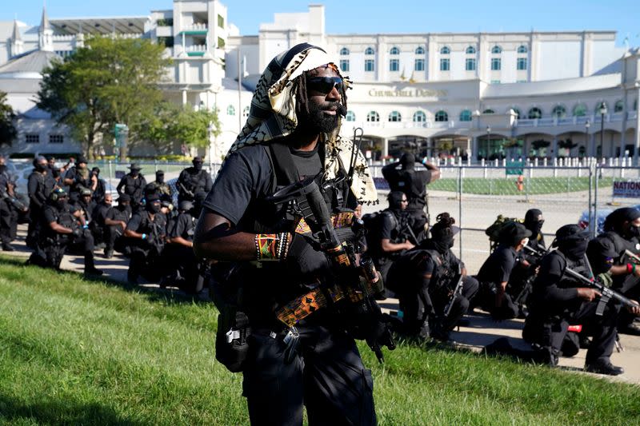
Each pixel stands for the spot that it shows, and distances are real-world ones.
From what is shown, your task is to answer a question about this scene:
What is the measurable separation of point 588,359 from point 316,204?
467cm

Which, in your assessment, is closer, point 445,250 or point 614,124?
point 445,250

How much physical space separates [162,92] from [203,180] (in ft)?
201

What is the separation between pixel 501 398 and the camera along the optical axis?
5.04 meters

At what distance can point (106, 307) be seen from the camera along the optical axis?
805cm

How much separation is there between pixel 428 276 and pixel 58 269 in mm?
6888

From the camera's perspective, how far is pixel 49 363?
5156 mm

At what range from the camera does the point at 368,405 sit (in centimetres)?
275

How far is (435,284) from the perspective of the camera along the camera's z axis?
289 inches

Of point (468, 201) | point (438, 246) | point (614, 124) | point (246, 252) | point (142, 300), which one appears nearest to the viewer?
point (246, 252)

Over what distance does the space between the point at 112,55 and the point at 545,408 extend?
64.4 m

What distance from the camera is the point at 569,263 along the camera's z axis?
6359 mm

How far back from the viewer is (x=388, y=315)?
7.69m

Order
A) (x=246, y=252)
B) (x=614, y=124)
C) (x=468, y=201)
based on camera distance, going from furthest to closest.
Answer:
(x=614, y=124) > (x=468, y=201) > (x=246, y=252)

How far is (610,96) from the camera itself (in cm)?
7931

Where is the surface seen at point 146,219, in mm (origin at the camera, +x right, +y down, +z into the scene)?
(-2993, 110, 11305)

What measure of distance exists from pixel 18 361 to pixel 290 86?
367 cm

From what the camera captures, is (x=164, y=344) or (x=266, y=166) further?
(x=164, y=344)

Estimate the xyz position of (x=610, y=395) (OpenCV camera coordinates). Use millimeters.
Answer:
(2278, 1429, 5148)

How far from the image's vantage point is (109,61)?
209 ft

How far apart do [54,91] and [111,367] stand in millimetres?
69933

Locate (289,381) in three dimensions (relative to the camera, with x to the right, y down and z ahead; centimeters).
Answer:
(-13, 69, 268)

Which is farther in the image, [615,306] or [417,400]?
[615,306]
